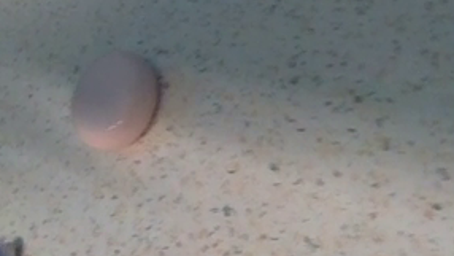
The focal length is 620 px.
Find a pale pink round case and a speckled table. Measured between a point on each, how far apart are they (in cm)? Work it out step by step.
Pale pink round case: pixel (116, 99), depth ≈ 28.7 cm
Speckled table: pixel (399, 93), depth ≈ 21.4 cm
Gap in the image plane ≈ 10.1 cm
Depth gap = 28.7 - 21.4 = 7.3 cm
Straight-line distance = sqrt(gap in the image plane^2 + depth gap^2) = sqrt(10.1^2 + 7.3^2) = 12.5 cm
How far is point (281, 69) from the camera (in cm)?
25.0
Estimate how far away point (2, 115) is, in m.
0.388
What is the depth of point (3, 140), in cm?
37.9
